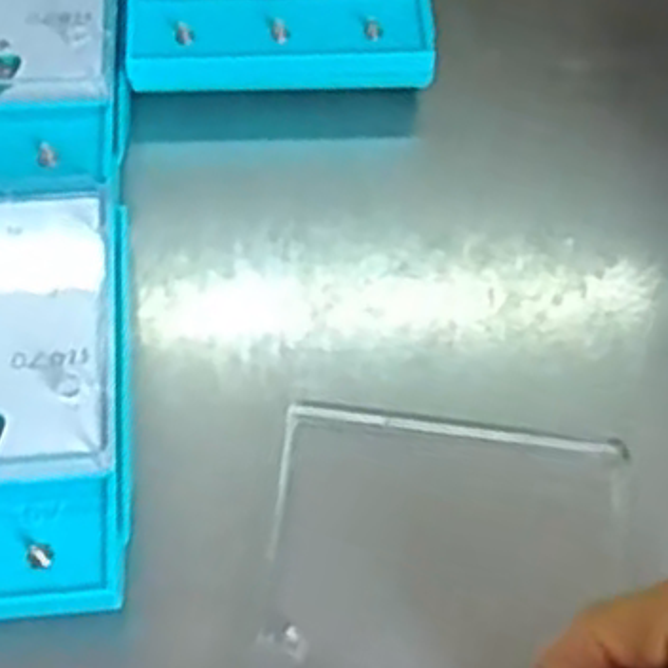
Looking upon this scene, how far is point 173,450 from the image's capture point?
35.5 cm

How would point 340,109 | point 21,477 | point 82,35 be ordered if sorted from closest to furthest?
1. point 21,477
2. point 82,35
3. point 340,109

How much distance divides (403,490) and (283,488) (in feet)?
0.11

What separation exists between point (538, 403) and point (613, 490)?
0.104 feet

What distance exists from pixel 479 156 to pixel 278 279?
8.3cm

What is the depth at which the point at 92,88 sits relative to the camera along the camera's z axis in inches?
14.28

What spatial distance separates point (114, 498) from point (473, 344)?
0.12 metres

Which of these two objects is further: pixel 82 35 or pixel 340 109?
pixel 340 109

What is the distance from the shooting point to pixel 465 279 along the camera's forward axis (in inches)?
14.99

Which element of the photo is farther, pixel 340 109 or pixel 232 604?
pixel 340 109

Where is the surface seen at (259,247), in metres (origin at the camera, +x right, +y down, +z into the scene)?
(-0.024, -0.027, 0.380)

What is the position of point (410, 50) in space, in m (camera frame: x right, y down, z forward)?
(0.025, -0.091, 0.381)

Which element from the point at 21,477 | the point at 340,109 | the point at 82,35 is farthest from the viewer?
the point at 340,109

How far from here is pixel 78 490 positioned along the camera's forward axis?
31.4 cm

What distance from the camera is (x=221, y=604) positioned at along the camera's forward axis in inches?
13.41

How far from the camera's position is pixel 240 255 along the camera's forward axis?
0.38 meters

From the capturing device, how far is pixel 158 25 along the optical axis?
376 millimetres

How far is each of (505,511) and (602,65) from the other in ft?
0.55

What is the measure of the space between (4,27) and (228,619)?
0.19 metres

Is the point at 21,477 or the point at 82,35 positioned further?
the point at 82,35

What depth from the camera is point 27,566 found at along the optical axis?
1.015 feet

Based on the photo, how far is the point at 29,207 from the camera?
1.131 feet

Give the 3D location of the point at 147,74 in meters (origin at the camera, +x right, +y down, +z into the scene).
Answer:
(-0.059, -0.082, 0.376)
